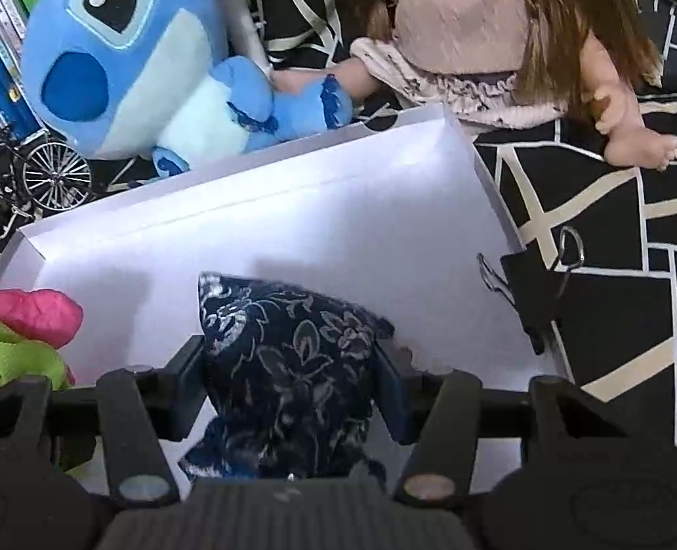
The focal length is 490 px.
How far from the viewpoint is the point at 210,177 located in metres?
0.27

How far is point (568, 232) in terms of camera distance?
8.43 inches

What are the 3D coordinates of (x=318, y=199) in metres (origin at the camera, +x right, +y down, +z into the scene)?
(-0.011, -0.041, 0.263)

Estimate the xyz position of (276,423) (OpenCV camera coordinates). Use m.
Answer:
(-0.015, 0.037, 0.119)

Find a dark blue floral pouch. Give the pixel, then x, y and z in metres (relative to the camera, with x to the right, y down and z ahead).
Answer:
(295, 350), at (-0.011, 0.020, 0.127)

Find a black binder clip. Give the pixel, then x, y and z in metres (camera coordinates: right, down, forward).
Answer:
(534, 291), at (0.068, 0.007, 0.160)

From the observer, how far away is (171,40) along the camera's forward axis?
22.8cm

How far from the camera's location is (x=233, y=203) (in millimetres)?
277

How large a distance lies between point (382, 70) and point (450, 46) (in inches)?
2.01

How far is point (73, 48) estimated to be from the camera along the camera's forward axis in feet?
0.68

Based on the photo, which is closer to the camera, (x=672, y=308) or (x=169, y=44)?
(x=672, y=308)

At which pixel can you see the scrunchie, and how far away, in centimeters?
(16,356), 15.9 centimeters

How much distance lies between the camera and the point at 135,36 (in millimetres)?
217

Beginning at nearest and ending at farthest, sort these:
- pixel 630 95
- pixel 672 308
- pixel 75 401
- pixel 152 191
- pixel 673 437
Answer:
pixel 75 401
pixel 673 437
pixel 672 308
pixel 630 95
pixel 152 191

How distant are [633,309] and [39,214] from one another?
1.390 ft

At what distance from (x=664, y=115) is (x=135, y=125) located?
1.058 feet

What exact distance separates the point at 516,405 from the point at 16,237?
1.096 feet

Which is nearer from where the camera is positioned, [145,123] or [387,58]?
[145,123]

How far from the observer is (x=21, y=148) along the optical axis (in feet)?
1.08

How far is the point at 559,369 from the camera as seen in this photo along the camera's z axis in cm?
14.6
